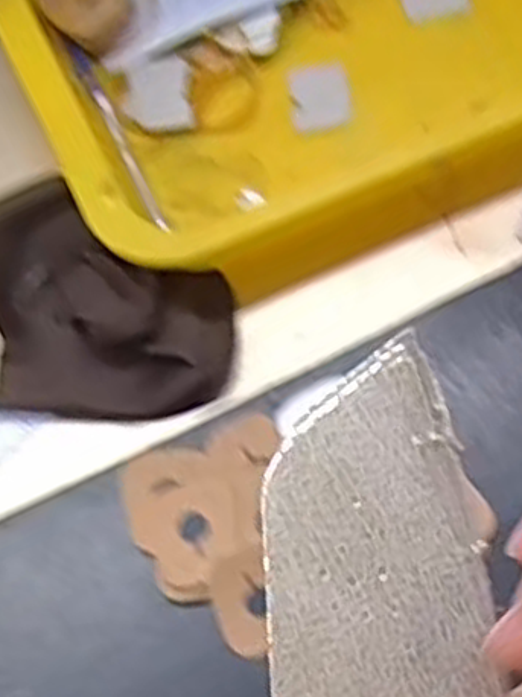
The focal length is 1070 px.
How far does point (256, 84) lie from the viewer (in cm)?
50.5

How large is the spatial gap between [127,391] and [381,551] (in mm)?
223

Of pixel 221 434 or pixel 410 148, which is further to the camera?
pixel 410 148

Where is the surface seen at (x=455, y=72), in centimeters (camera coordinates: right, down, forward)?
(9.1, -12.8, 50.8)

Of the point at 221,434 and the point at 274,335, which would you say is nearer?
the point at 221,434

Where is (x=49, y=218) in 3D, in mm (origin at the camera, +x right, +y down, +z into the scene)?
(-89, -54, 470)

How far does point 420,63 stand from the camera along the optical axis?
20.16 inches

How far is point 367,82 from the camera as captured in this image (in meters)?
0.508

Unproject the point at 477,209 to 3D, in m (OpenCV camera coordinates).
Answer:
(0.096, -0.062, 0.476)

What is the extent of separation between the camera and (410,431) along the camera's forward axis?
23.8 cm

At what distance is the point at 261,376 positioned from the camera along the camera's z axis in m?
0.448

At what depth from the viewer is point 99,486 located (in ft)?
1.320

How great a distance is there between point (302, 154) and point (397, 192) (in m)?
0.047

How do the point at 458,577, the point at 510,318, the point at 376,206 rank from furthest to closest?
the point at 376,206 → the point at 510,318 → the point at 458,577

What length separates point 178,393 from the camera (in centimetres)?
43.5

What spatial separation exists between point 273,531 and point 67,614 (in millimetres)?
179

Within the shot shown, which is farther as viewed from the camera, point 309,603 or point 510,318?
point 510,318

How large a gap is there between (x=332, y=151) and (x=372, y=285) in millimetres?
70

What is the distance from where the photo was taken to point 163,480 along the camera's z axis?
39.9 centimetres

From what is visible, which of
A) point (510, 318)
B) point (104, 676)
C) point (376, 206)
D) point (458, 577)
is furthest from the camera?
point (376, 206)

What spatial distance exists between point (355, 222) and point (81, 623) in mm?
210

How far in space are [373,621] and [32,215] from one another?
294 millimetres

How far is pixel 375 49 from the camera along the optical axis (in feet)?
1.691
